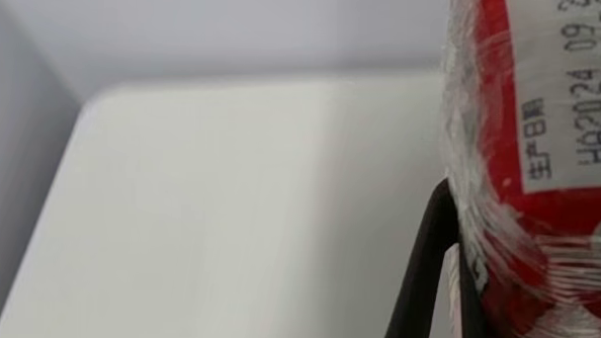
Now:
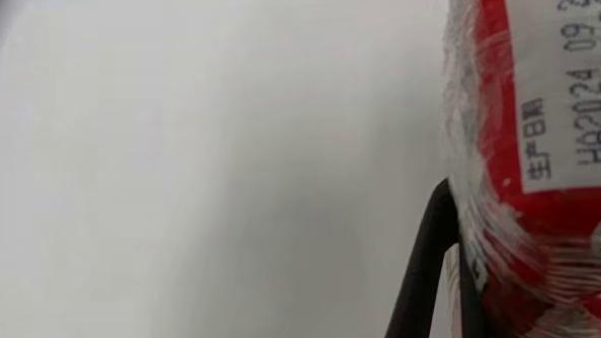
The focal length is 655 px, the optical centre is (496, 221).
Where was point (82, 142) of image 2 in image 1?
[126, 203]
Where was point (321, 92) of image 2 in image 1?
[269, 168]
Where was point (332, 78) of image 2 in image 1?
[277, 158]
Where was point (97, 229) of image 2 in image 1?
[134, 257]
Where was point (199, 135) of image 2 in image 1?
[194, 198]
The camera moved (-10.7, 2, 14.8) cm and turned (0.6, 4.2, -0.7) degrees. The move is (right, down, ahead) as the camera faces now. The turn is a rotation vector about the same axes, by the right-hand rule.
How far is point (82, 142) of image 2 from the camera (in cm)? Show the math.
Same point in image 1: (126, 203)
Lens distortion: small
Corrected for the turn = (126, 203) rotated by (-0.6, -4.2, 0.7) degrees = (60, 204)
Shift in y = 204 - 142 = 62 px
Pixels from centre = 204 - 221 = -17 px
Depth = (focal length * move down - pixels from centre * move ahead) / shift = (655 * 2 - (-17) * 14.8) / 62 = (1310 - (-251.6)) / 62 = 1561.6 / 62 = 25.2 cm
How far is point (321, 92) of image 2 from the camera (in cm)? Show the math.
Same point in image 1: (269, 168)
Lens distortion: small
Corrected for the turn = (269, 168) rotated by (-0.6, -4.2, 0.7) degrees = (215, 170)
Shift in x = 215 - 321 = -106 px
Pixels from centre = 215 - 496 = -281 px
Depth = (focal length * move right - pixels from centre * move ahead) / shift = (655 * (-10.7) - (-281) * 14.8) / (-106) = (-7008.5 - (-4158.8)) / (-106) = -2849.7 / (-106) = 26.9 cm
